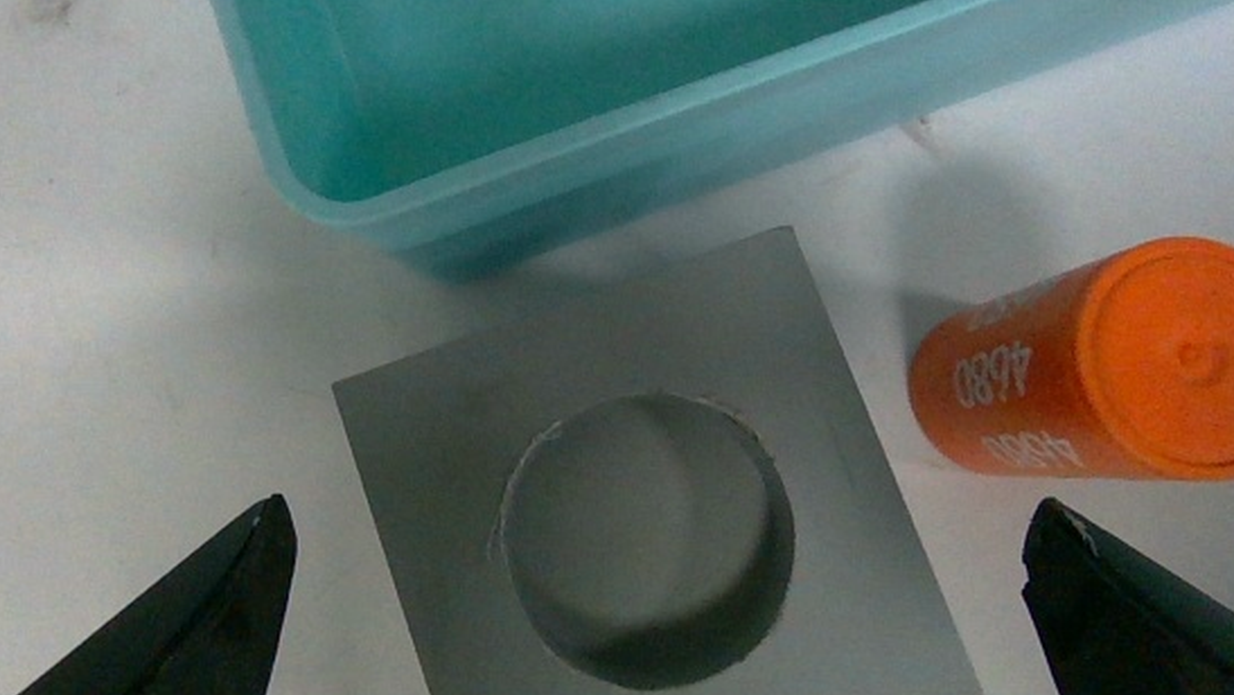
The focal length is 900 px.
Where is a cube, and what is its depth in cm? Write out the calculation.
Location: (650, 544)
Endpoints: (411, 636), (887, 469)
Apparent span = √((887 - 411)² + (636 - 469)²) = 504 px
Physical span ≈ 8.7 cm
Depth = focal length · physical span / apparent span = 900 · 8.7 / 504 = 15.5 cm
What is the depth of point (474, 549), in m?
0.154
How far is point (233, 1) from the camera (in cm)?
15.4
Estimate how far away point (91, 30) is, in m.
0.256
